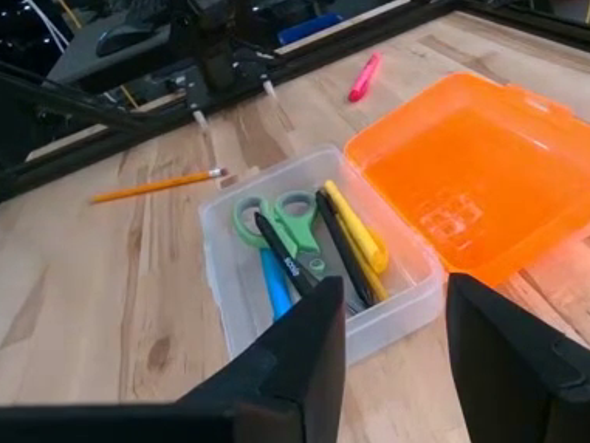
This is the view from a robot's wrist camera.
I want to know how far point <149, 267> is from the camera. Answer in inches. 18.3in.
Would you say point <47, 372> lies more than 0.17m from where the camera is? Yes.
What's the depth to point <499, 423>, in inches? 2.9in.
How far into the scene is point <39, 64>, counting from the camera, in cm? 325.9cm.
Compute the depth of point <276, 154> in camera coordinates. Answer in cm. 55.7cm.
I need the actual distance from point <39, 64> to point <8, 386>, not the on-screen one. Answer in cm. 335.9cm.
